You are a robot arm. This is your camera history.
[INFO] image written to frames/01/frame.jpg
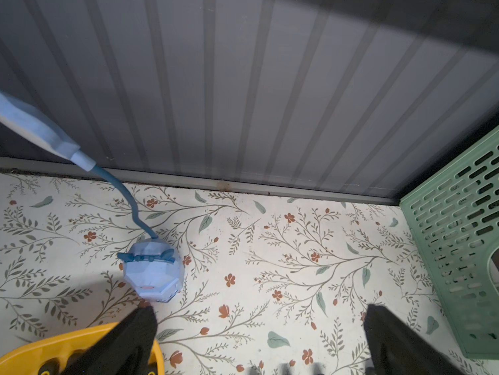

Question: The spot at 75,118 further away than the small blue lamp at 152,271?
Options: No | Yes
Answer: Yes

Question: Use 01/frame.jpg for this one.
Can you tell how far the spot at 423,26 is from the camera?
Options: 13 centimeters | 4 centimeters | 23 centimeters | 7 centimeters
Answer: 23 centimeters

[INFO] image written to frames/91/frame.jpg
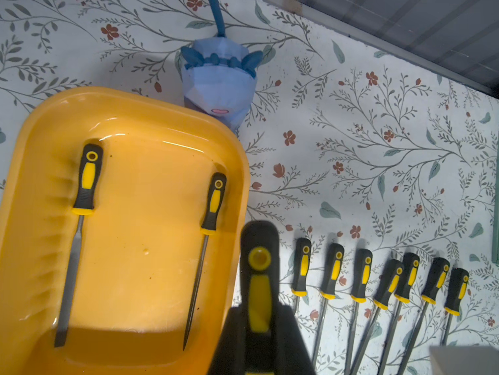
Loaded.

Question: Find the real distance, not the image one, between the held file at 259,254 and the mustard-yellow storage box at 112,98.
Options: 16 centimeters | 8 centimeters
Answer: 16 centimeters

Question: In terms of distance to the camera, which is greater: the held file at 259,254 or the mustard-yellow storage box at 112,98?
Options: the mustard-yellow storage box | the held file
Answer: the mustard-yellow storage box

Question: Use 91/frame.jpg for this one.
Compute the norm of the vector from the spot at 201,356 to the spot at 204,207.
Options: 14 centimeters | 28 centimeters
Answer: 14 centimeters

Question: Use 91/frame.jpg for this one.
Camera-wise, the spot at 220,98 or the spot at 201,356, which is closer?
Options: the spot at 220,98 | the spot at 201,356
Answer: the spot at 220,98

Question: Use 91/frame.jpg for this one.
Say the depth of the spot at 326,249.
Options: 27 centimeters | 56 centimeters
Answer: 27 centimeters

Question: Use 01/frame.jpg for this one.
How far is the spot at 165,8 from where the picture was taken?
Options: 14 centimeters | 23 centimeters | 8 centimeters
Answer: 23 centimeters

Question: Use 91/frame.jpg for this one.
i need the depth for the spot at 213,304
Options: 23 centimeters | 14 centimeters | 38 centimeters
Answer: 23 centimeters

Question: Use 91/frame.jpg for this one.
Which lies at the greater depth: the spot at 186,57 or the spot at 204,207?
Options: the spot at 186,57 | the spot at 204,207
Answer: the spot at 204,207

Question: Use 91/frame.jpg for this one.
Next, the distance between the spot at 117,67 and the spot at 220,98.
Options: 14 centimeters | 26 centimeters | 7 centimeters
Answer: 14 centimeters

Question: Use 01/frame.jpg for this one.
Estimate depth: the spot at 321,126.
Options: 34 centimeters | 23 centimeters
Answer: 34 centimeters

